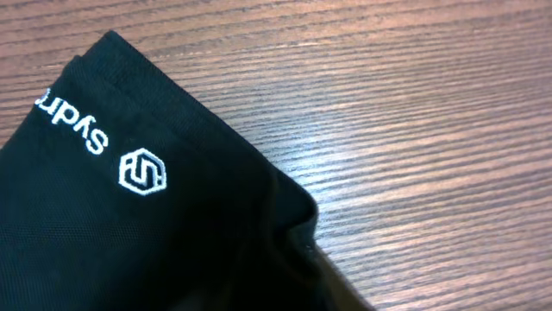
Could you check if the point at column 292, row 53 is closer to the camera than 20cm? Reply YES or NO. YES
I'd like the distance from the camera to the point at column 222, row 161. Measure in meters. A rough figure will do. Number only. 0.11
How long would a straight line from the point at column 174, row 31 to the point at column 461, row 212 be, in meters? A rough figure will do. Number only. 0.16
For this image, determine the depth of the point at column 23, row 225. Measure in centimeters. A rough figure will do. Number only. 10
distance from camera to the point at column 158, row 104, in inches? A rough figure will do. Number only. 4
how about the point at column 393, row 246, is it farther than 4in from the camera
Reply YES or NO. YES
